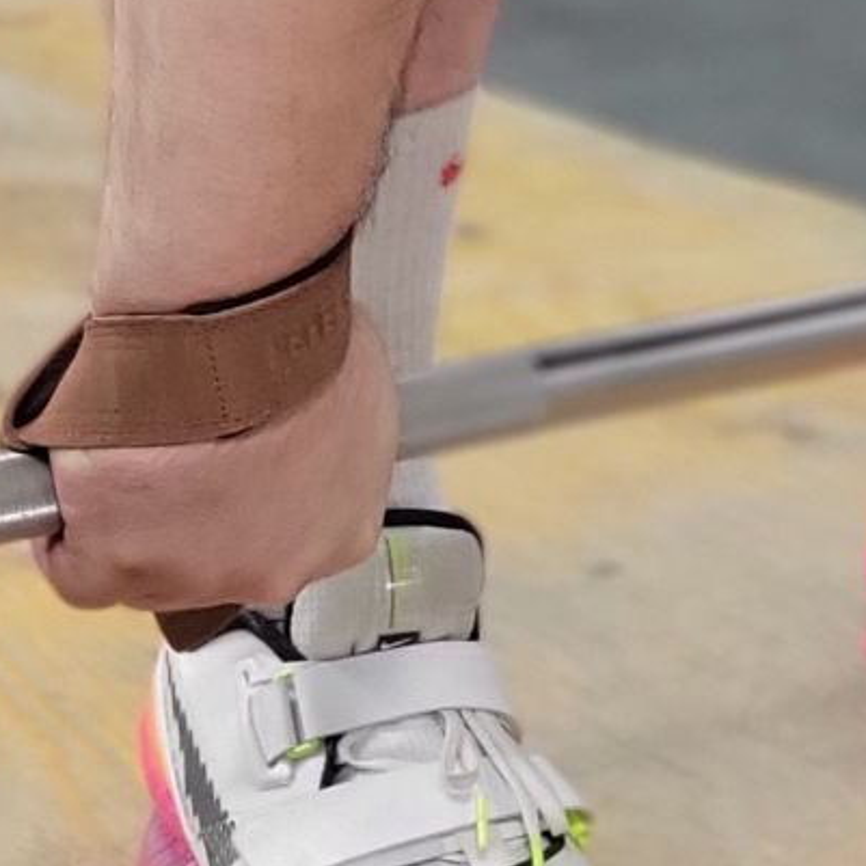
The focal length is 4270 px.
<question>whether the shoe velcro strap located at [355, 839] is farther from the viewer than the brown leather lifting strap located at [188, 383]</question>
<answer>yes</answer>
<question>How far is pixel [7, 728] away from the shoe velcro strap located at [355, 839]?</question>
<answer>25 centimeters</answer>
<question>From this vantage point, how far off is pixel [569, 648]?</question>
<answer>172 centimeters</answer>
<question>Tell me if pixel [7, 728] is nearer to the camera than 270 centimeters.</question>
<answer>yes</answer>
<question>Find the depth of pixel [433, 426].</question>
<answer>130 centimeters</answer>
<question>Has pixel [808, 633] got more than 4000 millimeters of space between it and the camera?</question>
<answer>no</answer>
